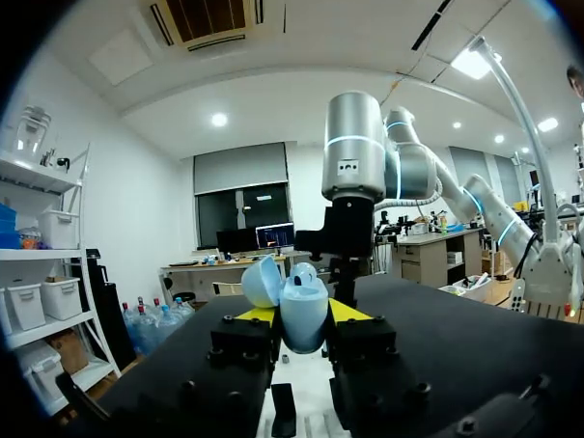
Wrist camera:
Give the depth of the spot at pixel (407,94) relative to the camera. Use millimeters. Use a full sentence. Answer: The spot at pixel (407,94) lies at roughly 1892 mm from the camera.
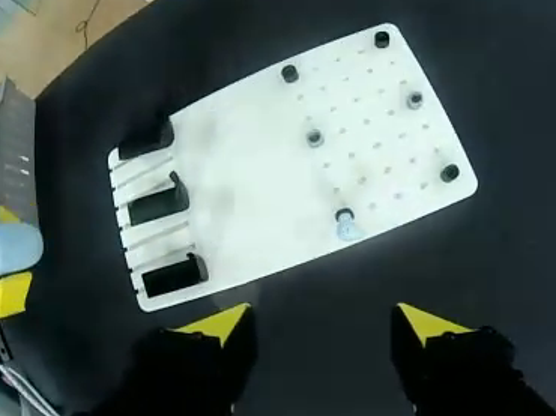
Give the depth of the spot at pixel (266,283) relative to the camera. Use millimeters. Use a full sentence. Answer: The spot at pixel (266,283) lies at roughly 237 mm from the camera.
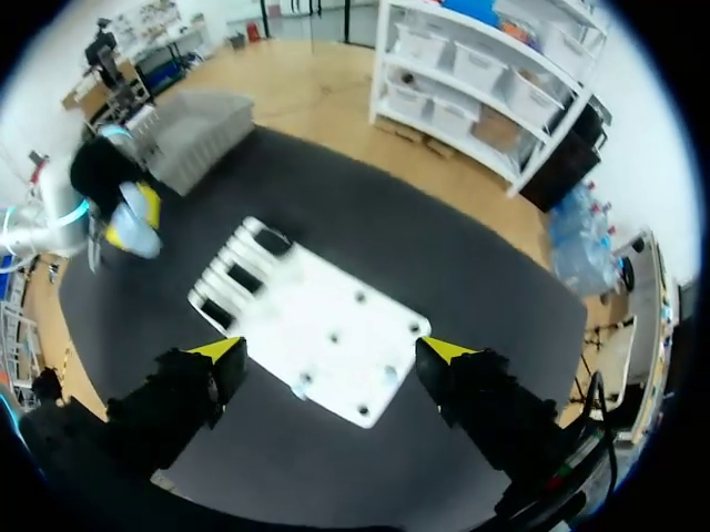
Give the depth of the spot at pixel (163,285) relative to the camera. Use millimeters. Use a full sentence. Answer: The spot at pixel (163,285) lies at roughly 291 mm from the camera.
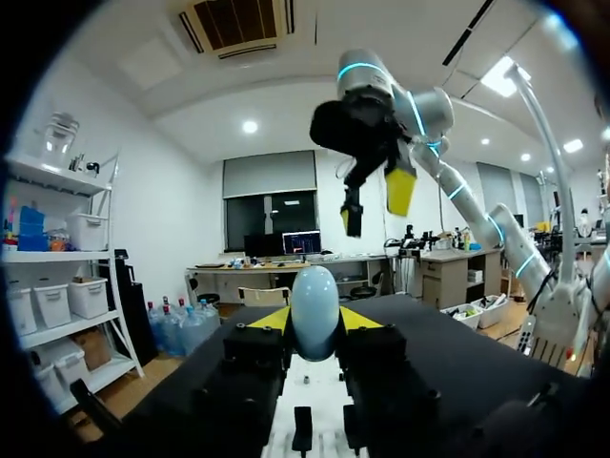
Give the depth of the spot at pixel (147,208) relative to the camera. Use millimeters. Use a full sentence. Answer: The spot at pixel (147,208) lies at roughly 1627 mm from the camera.
